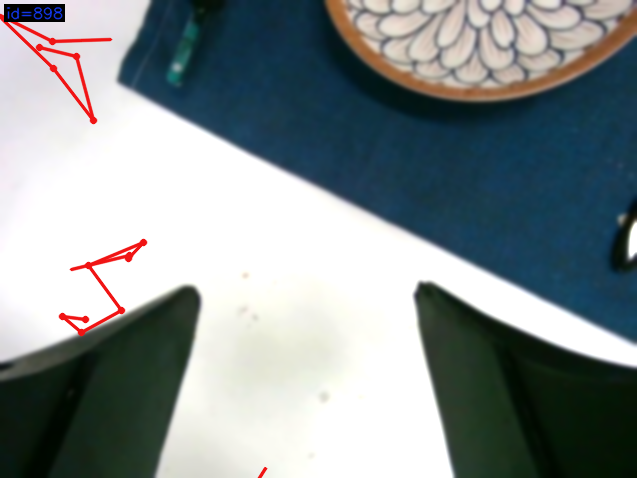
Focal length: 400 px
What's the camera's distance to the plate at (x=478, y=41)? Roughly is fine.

Roughly 10 inches from the viewpoint.

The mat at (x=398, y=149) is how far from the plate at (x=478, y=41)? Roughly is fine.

My estimate is 3 inches.

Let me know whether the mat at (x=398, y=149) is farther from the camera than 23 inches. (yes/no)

No.

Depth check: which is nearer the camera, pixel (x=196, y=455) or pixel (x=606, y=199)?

Should be pixel (x=606, y=199).

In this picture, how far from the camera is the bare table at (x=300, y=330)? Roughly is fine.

About 12 inches from the camera.

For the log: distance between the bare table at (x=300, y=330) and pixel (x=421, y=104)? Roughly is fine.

approx 7 inches

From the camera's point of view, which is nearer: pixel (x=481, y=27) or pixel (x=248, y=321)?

Pixel (x=481, y=27), I think.

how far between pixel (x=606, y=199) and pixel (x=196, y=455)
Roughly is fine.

About 14 inches apart.

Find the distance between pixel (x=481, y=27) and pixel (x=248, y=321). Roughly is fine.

roughly 10 inches

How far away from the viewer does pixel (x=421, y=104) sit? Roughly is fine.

Maybe 10 inches.

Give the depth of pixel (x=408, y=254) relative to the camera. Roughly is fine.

Roughly 11 inches.

